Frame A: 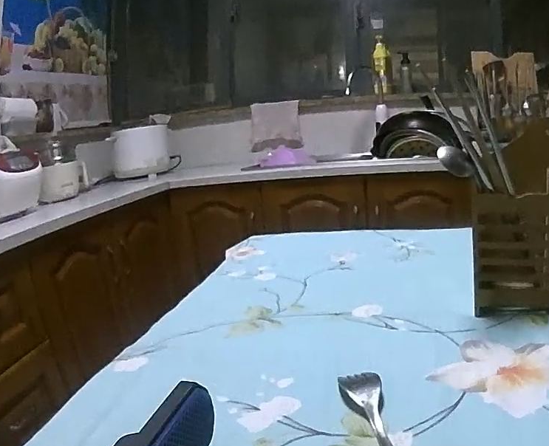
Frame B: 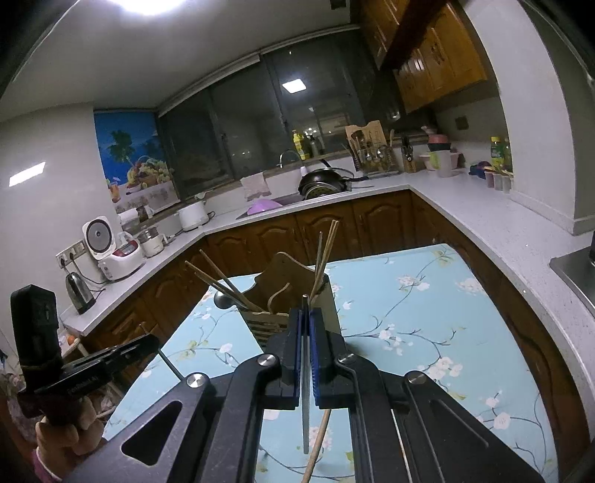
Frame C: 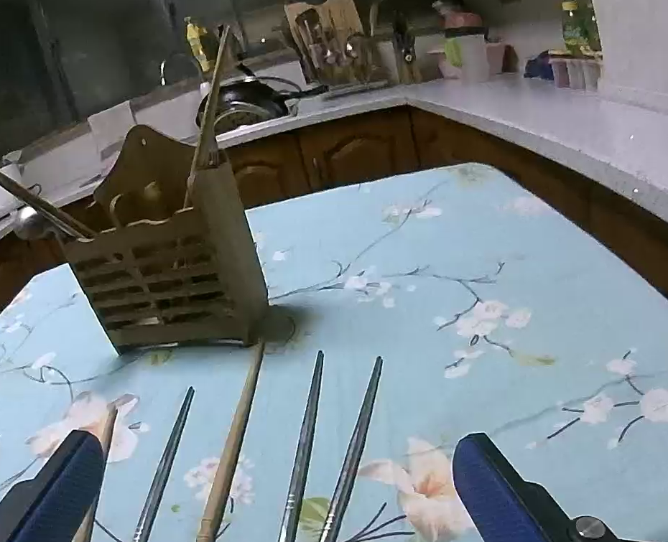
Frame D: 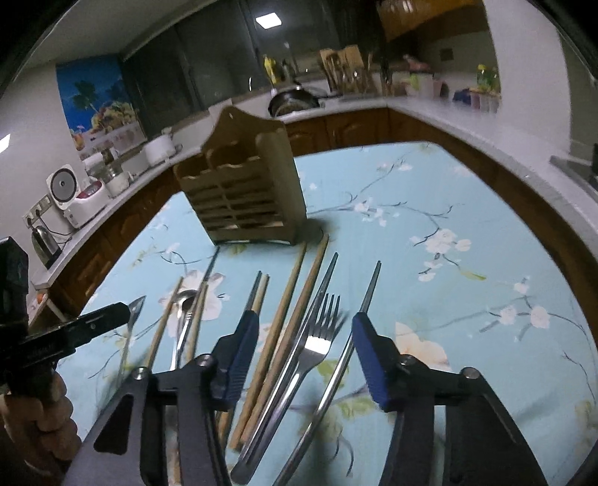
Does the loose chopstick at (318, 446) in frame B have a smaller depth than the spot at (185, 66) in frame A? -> Yes.
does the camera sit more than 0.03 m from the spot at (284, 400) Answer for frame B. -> Yes.
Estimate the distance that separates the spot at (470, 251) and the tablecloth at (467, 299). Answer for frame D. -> 0.06 m.
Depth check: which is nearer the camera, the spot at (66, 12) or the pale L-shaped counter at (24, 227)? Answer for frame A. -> The pale L-shaped counter at (24, 227).
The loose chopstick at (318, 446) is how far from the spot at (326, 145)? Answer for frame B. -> 1.94 m.
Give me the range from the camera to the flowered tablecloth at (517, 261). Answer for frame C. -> 0.34 m.
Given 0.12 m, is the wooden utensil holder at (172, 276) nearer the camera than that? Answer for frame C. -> No.
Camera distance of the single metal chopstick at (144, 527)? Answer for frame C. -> 0.19 m.
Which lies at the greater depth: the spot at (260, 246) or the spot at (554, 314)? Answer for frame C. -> The spot at (260, 246).
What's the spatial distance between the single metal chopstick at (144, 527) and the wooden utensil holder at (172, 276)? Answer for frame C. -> 0.18 m.
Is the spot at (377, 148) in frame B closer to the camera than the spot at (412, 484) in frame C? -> No.
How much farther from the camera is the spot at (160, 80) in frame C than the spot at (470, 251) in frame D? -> 1.57 m.
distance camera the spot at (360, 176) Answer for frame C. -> 1.39 m.
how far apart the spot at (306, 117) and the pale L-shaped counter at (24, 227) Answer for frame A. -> 1.33 m.
